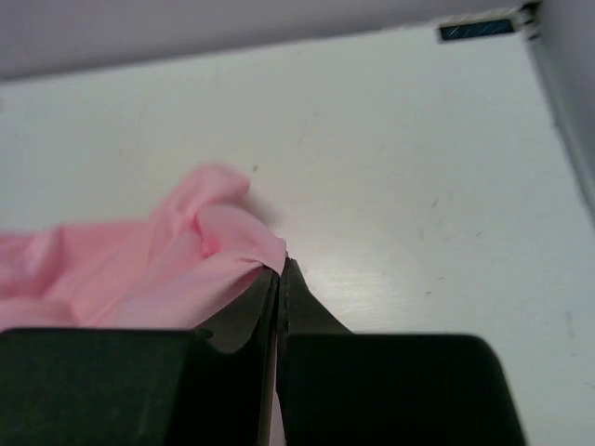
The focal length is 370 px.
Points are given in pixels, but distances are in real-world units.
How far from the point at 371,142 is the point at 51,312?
0.437 m

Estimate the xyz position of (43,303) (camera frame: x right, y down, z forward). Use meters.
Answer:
(-0.296, 0.087, 0.418)

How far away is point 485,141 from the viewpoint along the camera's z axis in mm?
459

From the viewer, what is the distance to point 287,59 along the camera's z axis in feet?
1.804

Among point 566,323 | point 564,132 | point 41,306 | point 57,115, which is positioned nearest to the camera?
point 566,323

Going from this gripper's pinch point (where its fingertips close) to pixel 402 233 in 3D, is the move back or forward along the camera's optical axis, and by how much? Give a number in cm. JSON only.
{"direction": "forward", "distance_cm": 28.1}

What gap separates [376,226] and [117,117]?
1.391 ft

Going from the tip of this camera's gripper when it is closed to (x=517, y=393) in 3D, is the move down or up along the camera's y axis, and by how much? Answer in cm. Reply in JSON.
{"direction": "down", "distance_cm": 14.7}

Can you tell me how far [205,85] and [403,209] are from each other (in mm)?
349

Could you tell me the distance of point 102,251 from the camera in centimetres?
45.2

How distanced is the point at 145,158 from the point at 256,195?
0.589 ft

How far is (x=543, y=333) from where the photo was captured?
37.3 cm

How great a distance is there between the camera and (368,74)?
520mm

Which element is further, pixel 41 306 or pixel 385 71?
pixel 385 71

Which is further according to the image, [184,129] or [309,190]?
[184,129]

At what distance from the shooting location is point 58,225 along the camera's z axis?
49.9cm

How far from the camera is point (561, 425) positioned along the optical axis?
1.127ft

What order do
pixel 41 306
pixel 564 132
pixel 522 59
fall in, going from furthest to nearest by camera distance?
pixel 522 59, pixel 564 132, pixel 41 306

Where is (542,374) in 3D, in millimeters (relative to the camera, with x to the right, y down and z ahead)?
(245, 146, 360)

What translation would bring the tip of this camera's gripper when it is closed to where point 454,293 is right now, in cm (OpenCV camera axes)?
(17.8, 5.4, 24.9)

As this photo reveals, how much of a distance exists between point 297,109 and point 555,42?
0.375m

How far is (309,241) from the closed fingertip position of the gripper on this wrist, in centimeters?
29.3

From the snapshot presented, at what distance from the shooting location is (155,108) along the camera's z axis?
550mm

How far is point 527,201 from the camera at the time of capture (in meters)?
0.425

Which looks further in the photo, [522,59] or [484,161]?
[522,59]

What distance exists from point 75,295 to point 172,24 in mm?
403

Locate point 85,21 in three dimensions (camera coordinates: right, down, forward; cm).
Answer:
(-30.9, -30.0, 52.2)
